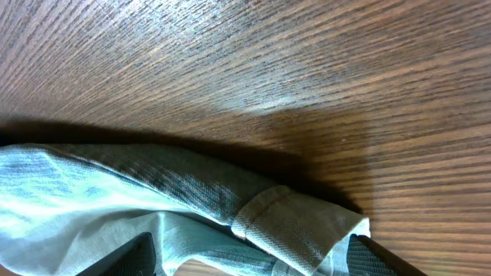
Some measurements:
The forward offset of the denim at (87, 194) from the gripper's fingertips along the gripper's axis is 6 centimeters.
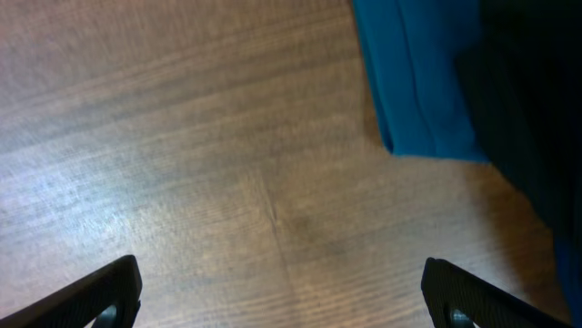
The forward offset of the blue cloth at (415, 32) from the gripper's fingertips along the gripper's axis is 9 centimeters.
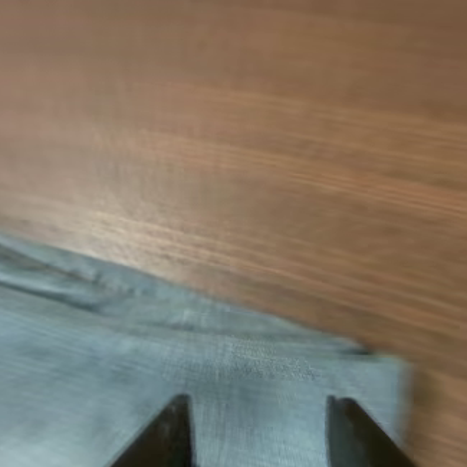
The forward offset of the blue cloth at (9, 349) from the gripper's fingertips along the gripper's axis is 8 centimeters.
